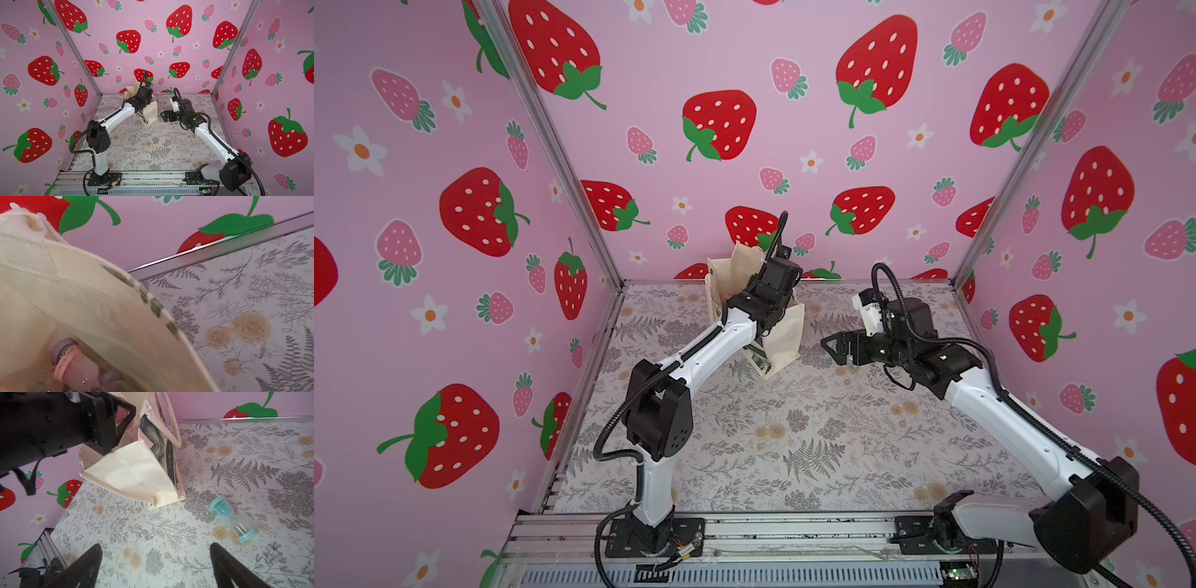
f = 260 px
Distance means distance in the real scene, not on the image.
The segment joining point (156, 262) and point (103, 227) has a length of 112 mm.
Point (156, 262) has a depth from the camera of 431 mm.
The direct distance between point (150, 275) and point (166, 242) works out to 52 mm.
The actual distance between point (264, 285) and point (87, 275) is close to 304 mm.
Point (264, 285) has a depth from the camera of 387 mm.
Between point (87, 275) and point (274, 255), the more distant from the lens is point (274, 255).
The distance between the camera and point (166, 242) comes out to 409 mm.
